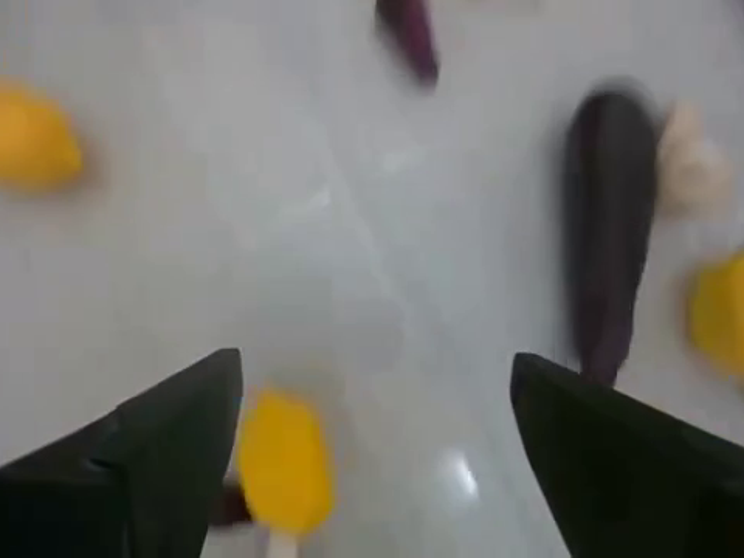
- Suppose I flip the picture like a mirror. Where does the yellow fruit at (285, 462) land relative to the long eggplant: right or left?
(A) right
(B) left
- A
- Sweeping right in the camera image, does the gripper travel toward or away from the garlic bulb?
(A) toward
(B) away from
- A
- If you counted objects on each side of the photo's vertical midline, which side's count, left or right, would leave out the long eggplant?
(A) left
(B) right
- A
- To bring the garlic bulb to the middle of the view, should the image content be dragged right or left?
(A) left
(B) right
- A
